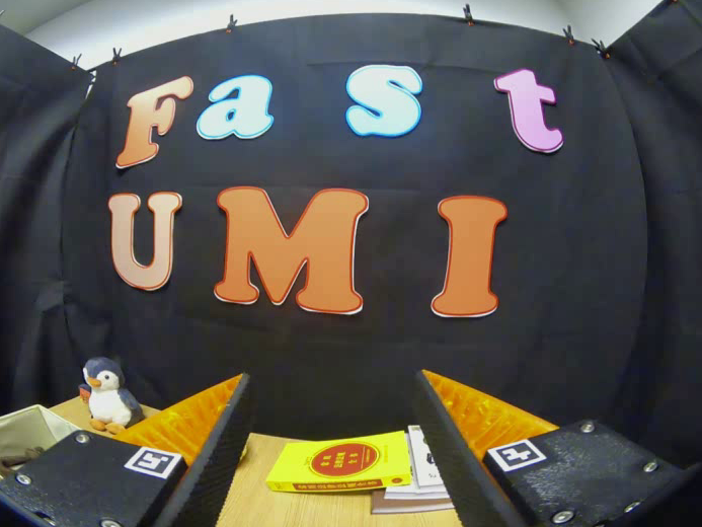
the point at [548, 394] distance from viewpoint - 27.0 in
Euclidean the point at [123, 239]–the point at [183, 276] - 11.7 in
camera proximity the point at [464, 238] vs the point at [123, 239] - the point at [464, 238]
